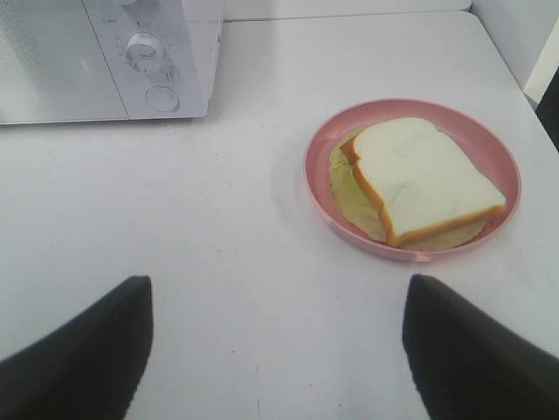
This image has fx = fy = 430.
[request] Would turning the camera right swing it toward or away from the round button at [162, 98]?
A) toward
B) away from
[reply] B) away from
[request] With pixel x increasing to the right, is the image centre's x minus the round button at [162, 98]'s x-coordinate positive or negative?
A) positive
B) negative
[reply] A) positive
